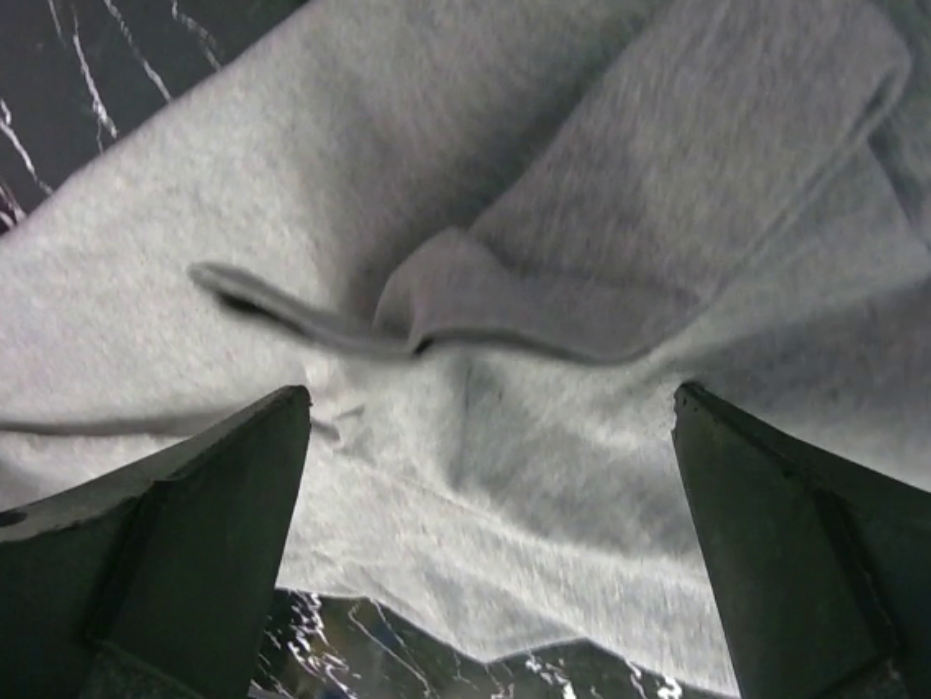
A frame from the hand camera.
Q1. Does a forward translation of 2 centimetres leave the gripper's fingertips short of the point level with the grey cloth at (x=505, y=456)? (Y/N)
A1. N

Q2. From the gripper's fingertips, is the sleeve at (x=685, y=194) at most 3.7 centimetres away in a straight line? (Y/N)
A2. N

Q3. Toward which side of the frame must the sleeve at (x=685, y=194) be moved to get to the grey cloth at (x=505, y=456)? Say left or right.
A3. Left

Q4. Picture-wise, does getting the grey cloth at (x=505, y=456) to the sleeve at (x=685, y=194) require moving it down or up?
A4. Up

